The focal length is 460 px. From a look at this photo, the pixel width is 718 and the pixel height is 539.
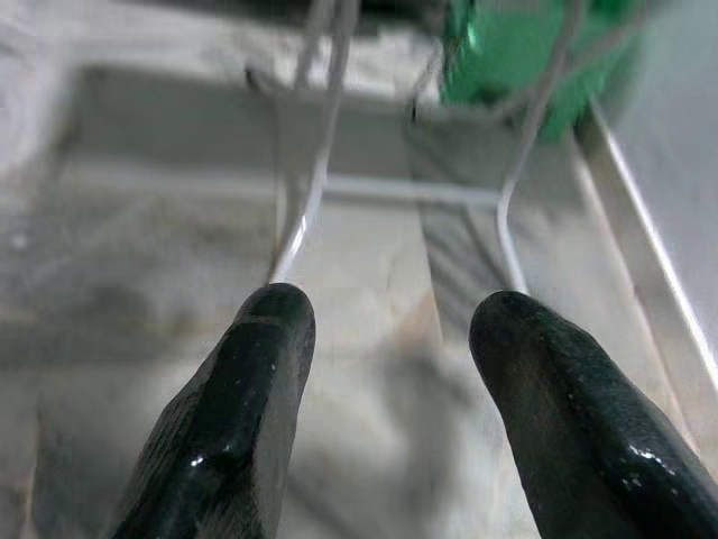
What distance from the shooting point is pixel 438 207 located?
96.4 cm

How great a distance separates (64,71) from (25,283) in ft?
1.416

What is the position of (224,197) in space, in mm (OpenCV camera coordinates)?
(-261, -133, 847)

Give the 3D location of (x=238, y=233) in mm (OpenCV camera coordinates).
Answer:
(-229, -64, 822)

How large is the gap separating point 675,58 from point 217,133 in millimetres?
958

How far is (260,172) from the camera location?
0.886m

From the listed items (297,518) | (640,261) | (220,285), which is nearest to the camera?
(297,518)

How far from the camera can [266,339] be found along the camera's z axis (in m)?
0.070

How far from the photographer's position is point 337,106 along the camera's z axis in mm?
677

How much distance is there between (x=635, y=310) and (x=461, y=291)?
0.420 m

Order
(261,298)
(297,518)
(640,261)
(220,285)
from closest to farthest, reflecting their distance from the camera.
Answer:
(261,298) → (297,518) → (220,285) → (640,261)

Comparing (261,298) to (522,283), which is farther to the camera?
(522,283)

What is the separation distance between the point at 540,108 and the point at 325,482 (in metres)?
0.658

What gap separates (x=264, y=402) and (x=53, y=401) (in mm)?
725

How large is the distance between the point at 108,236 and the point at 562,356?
0.860 metres

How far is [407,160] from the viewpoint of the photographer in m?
0.991

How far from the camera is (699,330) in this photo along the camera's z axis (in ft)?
2.884

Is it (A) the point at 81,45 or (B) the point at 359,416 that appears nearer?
(B) the point at 359,416

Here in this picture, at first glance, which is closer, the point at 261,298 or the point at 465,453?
the point at 261,298

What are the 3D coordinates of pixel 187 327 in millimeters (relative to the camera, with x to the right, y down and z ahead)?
(-290, 95, 742)

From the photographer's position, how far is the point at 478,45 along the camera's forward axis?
1.011 metres

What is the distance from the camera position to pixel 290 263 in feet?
2.457

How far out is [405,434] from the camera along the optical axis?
0.719 m
